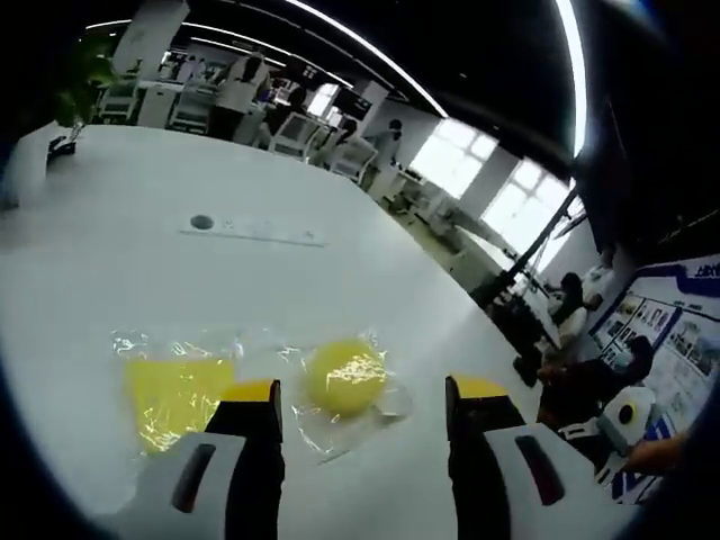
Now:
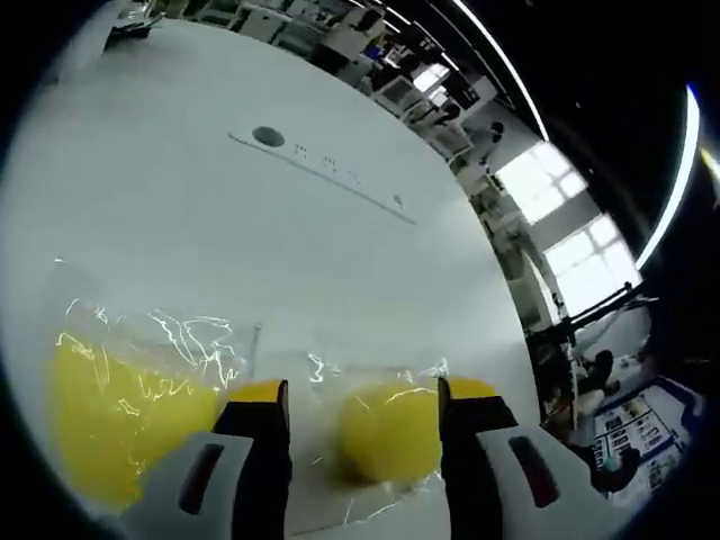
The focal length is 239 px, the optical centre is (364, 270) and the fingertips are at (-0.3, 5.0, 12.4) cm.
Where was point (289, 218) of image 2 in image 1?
[239, 274]
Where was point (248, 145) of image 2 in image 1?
[192, 233]
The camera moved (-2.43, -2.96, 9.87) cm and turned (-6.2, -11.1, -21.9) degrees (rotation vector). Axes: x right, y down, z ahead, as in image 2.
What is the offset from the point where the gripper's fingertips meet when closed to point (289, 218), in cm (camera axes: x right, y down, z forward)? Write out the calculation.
Same point in image 1: (239, 274)
Lens distortion: too large to triangulate
Estimated depth ~ 20.0 cm
Right of the camera ~ -6.6 cm
Down from the camera ~ -4.6 cm
From the fingertips = (right, down, depth) - fingertips = (-6.6, -4.6, 20.0) - (-0.3, 5.0, 12.4) = (-6.3, -9.6, 7.6) cm
Between the fingers? no
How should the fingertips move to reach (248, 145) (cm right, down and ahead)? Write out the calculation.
Same point in image 1: (192, 233)
Lens distortion: too large to triangulate
Estimated depth ~ 20.6 cm
Right of the camera ~ -12.3 cm
Down from the camera ~ -13.2 cm
From the fingertips = (right, down, depth) - fingertips = (-12.3, -13.2, 20.6) - (-0.3, 5.0, 12.4) = (-12.0, -18.2, 8.2) cm
Between the fingers? no
